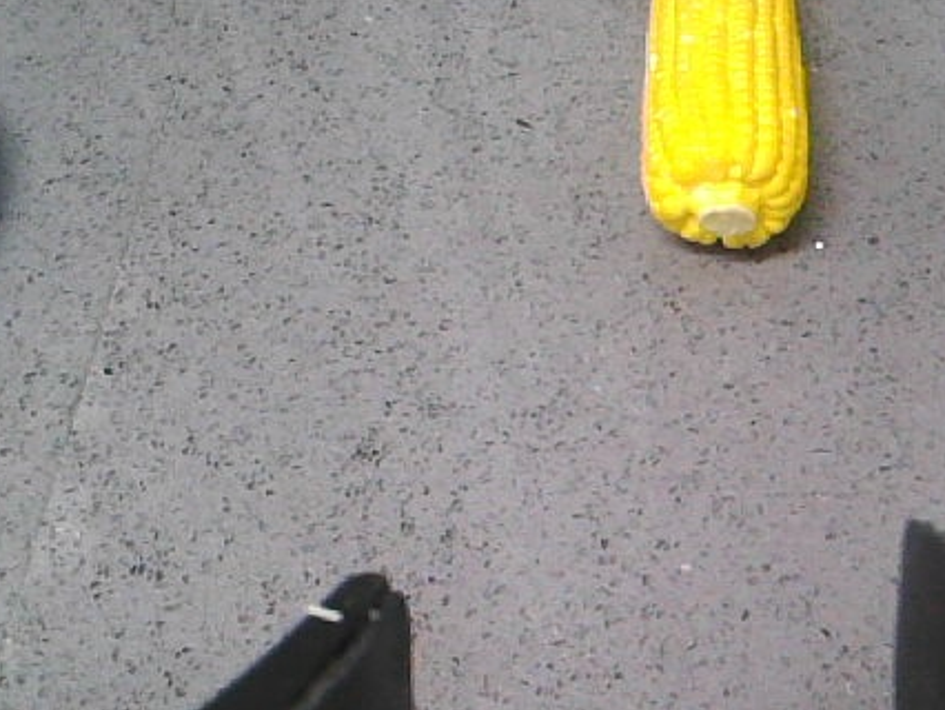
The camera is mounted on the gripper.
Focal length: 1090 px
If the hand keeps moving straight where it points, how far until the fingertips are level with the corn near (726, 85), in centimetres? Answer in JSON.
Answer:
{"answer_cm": 23.5}
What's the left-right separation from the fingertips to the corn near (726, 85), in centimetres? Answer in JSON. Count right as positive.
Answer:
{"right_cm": 2.1}
